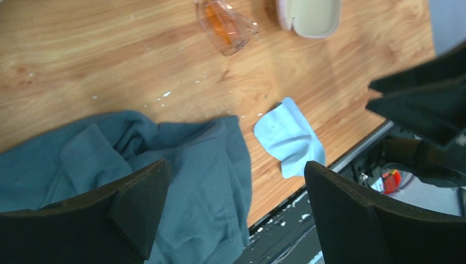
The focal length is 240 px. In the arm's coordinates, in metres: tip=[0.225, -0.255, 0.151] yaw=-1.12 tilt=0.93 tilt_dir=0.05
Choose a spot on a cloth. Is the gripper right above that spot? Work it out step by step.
Cloth: at (285, 135)
Spot straight below the gripper: (191, 148)
Gap right in the picture ≈ 0.152 m
Gap up in the picture ≈ 0.012 m
Picture right, in the arm's axes = (cos(yaw), sin(yaw)) = (cos(-1.12), sin(-1.12)) = (0.436, -0.900)
Picture up, in the arm's axes = (-sin(yaw), cos(yaw)) = (0.900, 0.436)
Move = gap right × picture right + gap up × picture up = 0.152 × (0.436, -0.900) + 0.012 × (0.900, 0.436) = (0.077, -0.132) m
Goal = tip + move = (0.225, -0.255) + (0.077, -0.132) = (0.302, -0.387) m
Length of the move = √(0.077² + (-0.132)²) = 0.153 m
Lined up (within 0.02 m)? 0.153 ≥ 0.02, so no
